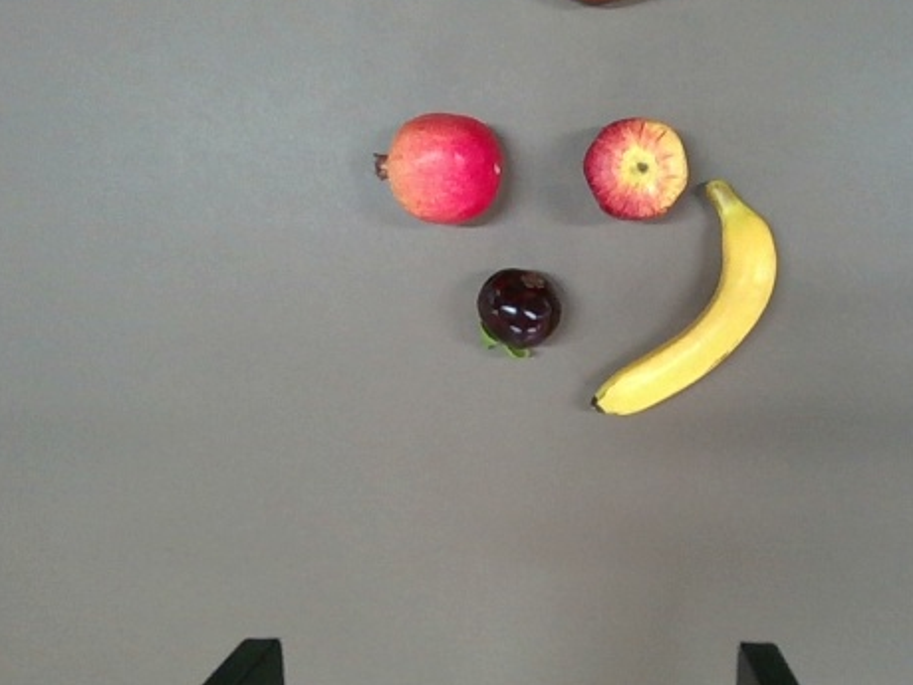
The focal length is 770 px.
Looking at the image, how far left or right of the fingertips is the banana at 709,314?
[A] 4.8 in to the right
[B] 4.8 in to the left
A
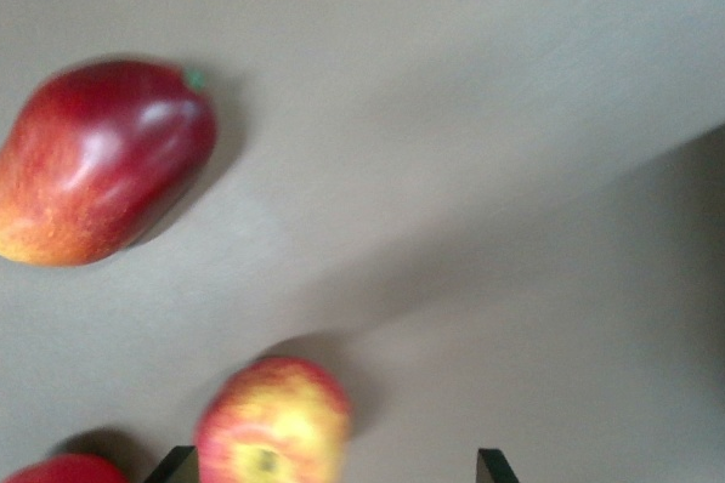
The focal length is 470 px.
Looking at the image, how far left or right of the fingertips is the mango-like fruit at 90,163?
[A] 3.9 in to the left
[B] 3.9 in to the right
A
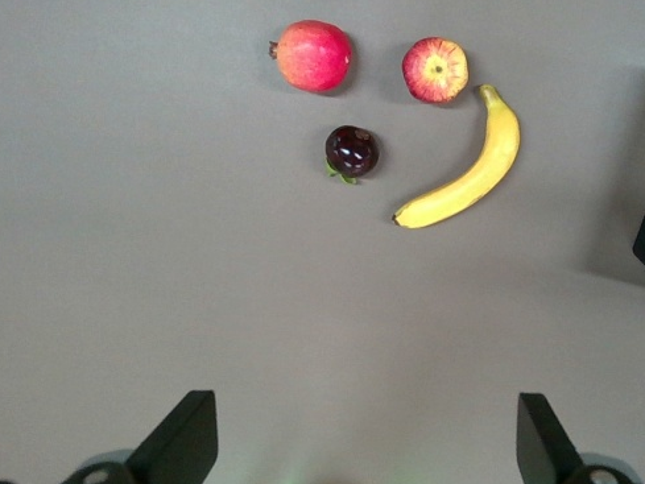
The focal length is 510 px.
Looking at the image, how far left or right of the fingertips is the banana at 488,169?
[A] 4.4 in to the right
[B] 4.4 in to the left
A
